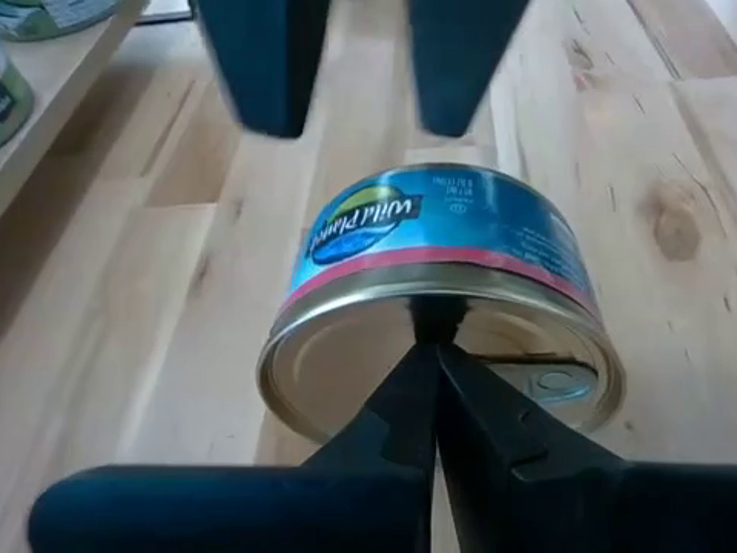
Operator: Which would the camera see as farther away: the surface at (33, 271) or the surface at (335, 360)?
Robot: the surface at (33, 271)
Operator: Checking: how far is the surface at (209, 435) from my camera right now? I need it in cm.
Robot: 16.9 centimeters
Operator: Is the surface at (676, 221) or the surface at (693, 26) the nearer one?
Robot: the surface at (676, 221)
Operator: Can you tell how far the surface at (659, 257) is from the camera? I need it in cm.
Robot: 18.3 centimeters
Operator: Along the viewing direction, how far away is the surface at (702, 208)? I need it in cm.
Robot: 19.4 centimeters
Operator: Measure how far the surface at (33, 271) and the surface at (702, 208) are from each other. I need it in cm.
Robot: 28.9 centimeters
